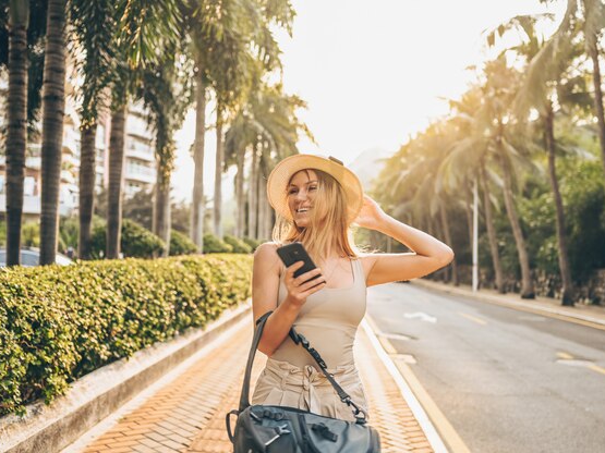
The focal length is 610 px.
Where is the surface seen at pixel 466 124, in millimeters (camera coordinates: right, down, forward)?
(10624, -6621, 39724)

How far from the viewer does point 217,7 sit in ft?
38.9

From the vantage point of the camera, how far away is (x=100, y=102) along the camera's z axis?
1142 centimetres

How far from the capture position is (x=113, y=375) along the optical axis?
6343 millimetres

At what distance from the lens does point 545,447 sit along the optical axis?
18.9 ft

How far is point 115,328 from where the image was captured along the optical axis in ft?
21.6

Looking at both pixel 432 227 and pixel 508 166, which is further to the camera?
pixel 432 227

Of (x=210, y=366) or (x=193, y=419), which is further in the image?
(x=210, y=366)

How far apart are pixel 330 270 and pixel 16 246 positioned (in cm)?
938

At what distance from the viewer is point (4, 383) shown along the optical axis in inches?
159

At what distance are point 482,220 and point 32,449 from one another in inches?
2072

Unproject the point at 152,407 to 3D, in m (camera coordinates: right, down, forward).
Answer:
(-1.56, 1.88, 6.32)

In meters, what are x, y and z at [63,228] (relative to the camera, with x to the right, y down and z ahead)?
(-20.77, 0.14, 52.96)

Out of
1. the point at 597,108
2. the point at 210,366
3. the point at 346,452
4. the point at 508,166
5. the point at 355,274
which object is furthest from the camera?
the point at 508,166

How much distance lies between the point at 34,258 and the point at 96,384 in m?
12.9

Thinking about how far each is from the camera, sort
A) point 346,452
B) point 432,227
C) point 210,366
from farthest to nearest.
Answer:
point 432,227 → point 210,366 → point 346,452

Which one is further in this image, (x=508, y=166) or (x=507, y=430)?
(x=508, y=166)

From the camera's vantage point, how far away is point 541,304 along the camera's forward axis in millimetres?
26957

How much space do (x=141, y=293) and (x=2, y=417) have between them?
11.4ft

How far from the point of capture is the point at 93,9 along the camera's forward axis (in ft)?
34.1

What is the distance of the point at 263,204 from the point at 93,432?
47513mm

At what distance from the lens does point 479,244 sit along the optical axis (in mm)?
47994

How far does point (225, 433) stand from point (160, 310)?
322cm
